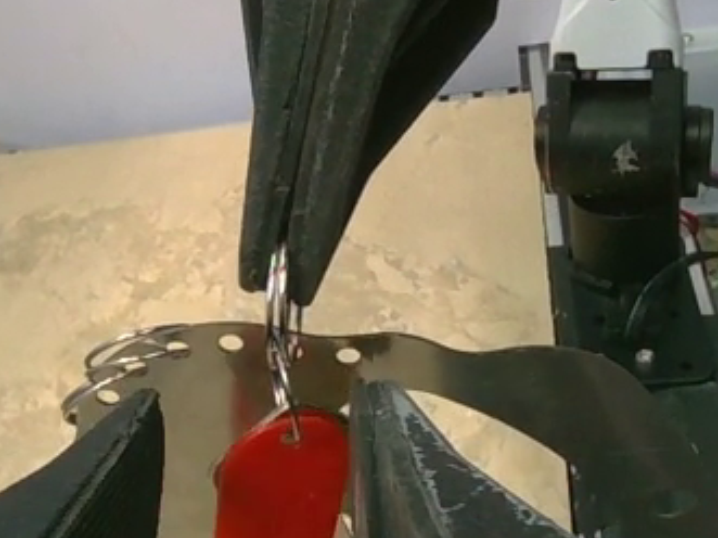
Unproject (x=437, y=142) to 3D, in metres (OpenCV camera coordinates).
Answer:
(0.061, -0.101, 0.745)

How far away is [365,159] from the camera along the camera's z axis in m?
0.142

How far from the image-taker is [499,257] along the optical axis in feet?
2.063

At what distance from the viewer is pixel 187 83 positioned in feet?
2.835

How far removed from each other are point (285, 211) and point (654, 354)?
0.423m

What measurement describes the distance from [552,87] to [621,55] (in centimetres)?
3.7

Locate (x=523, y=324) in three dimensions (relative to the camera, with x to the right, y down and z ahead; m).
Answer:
(0.099, 0.033, 0.576)

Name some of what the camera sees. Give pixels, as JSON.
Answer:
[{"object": "keyring", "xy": [280, 332]}, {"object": "red key", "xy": [274, 513]}]

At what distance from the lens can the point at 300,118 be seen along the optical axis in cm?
13.8

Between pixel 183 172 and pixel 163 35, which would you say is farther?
pixel 163 35

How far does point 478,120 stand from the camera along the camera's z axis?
0.757 metres

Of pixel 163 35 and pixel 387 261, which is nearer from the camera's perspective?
pixel 387 261

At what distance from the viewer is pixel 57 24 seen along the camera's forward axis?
2.741 feet

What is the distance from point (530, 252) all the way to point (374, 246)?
0.356 feet

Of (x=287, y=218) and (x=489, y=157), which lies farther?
(x=489, y=157)

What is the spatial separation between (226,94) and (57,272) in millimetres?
254

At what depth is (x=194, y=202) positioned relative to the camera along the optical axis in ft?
2.446

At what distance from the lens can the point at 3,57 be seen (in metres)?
0.864
